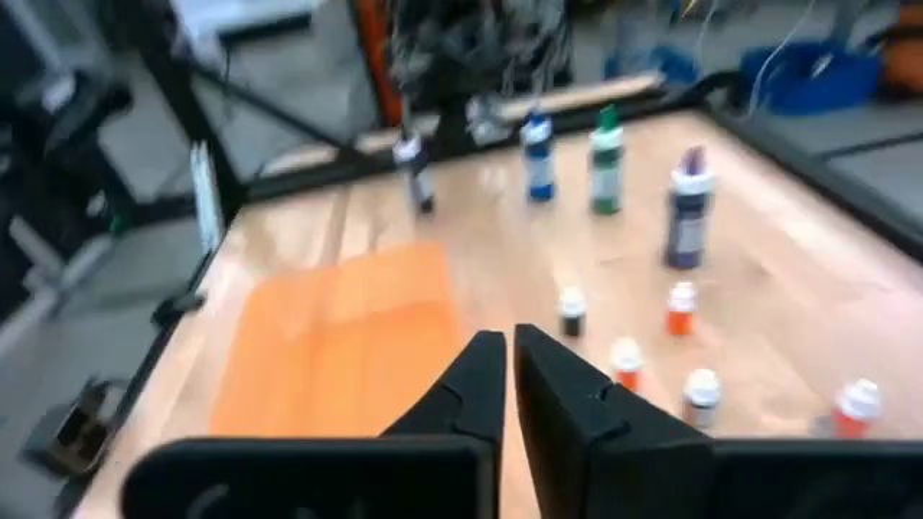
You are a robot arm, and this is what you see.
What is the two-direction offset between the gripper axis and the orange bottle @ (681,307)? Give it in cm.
right: 16.1 / down: 10.8

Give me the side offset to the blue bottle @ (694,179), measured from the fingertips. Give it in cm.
right: 18.3

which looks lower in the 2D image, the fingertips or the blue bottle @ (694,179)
the fingertips

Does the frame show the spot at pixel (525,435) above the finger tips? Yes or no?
no

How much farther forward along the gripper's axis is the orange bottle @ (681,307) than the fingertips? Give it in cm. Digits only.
23.8

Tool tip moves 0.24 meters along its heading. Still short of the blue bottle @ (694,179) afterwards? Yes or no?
yes

